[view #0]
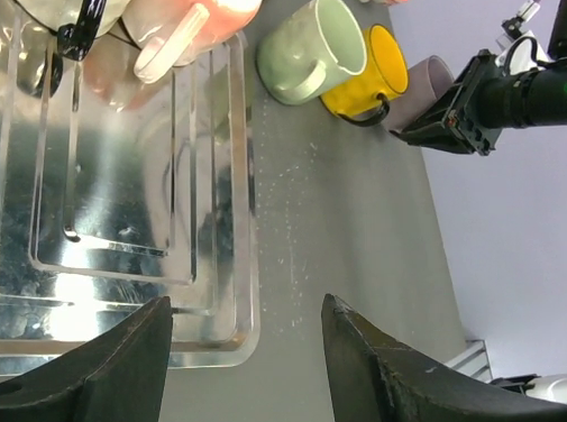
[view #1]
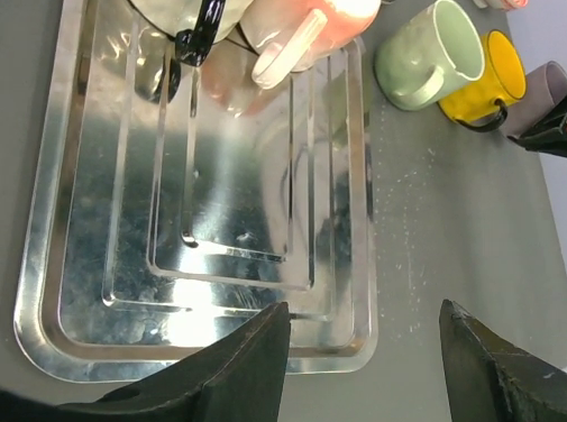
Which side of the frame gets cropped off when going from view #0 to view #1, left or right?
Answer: Right.
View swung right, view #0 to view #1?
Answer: No.
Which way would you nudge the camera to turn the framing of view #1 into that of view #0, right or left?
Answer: Right.
